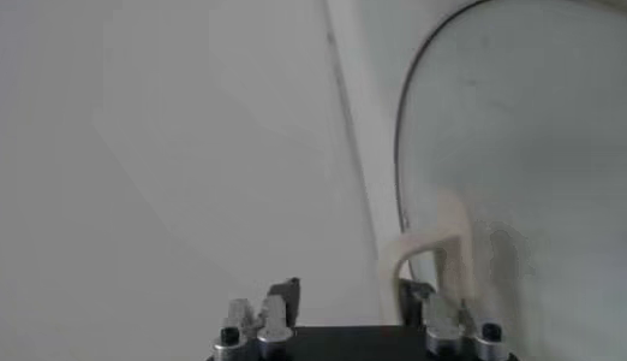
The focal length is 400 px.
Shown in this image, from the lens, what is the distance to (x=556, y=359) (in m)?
0.169

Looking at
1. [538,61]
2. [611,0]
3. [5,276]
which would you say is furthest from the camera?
[5,276]

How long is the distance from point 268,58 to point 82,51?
0.608ft

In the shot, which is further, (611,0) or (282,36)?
(282,36)

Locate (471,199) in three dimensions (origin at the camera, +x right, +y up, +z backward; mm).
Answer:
(88, -10, -215)

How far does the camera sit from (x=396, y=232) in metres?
0.374

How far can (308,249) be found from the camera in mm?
457

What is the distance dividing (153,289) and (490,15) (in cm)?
41.5

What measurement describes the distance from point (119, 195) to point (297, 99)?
0.708 feet

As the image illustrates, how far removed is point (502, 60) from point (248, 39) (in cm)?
31.5

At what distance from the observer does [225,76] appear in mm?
429

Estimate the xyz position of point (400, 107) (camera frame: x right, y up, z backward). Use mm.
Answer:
(64, 53, -291)

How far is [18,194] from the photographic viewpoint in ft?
1.343

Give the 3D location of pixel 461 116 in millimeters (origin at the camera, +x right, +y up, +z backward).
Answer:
(80, 34, -211)

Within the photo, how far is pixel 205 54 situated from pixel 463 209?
0.318 meters

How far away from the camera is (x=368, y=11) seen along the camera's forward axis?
31.8 cm

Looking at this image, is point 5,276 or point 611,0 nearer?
point 611,0

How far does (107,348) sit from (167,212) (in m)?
0.166

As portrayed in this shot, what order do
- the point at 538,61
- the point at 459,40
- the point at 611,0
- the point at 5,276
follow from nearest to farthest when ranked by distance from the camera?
the point at 611,0 → the point at 538,61 → the point at 459,40 → the point at 5,276

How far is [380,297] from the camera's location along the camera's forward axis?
1.556 ft

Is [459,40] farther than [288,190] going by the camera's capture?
No

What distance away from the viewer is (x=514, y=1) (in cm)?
15.7

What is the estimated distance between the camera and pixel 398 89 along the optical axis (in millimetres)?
291
